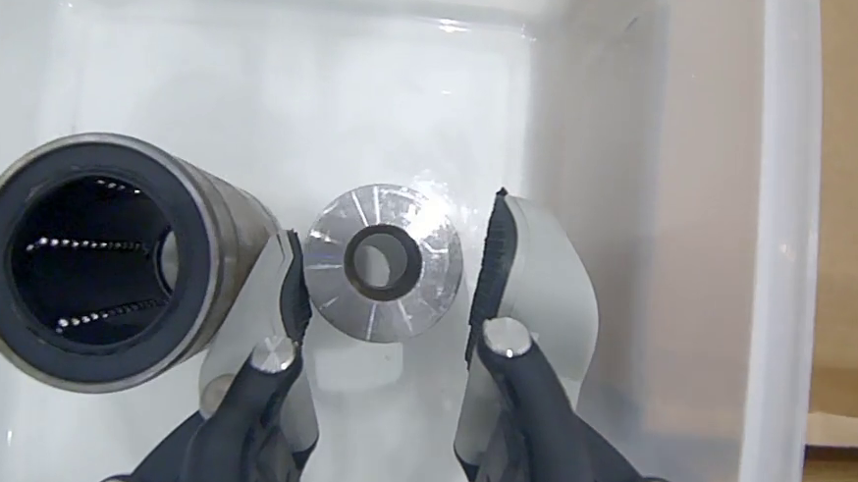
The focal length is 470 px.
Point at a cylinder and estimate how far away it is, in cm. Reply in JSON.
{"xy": [108, 258], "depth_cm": 12.2}
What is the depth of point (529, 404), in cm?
7.8
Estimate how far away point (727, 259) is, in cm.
7.7
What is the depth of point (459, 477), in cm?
16.4
